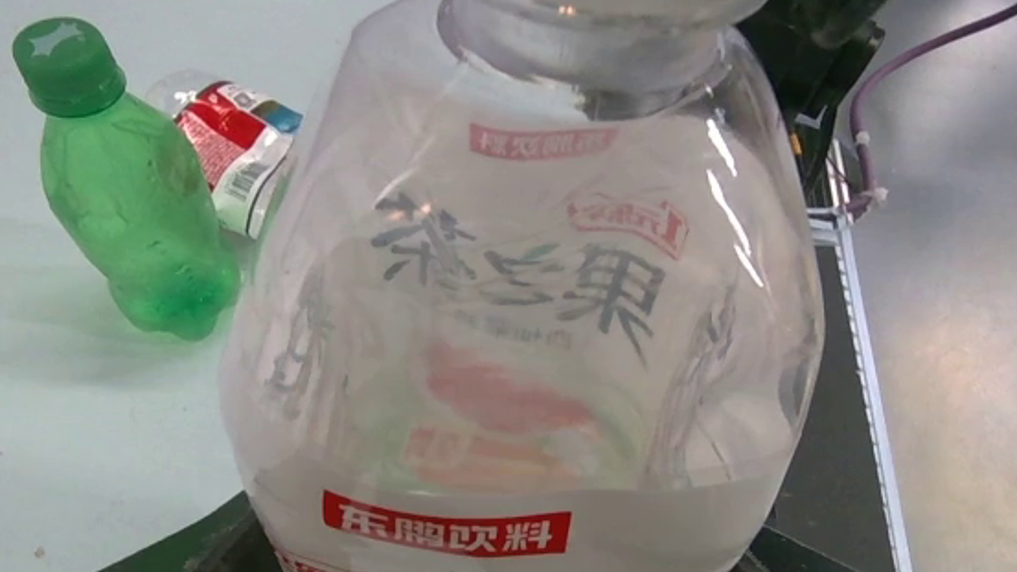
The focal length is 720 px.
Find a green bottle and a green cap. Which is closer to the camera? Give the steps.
Green bottle: at (125, 188), depth: about 27.8 cm
Green cap: at (72, 74), depth: about 24.4 cm
Depths: 24.4 < 27.8
Closer to the camera: green cap
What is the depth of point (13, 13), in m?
0.472
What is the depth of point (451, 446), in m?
0.079
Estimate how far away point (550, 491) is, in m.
0.079
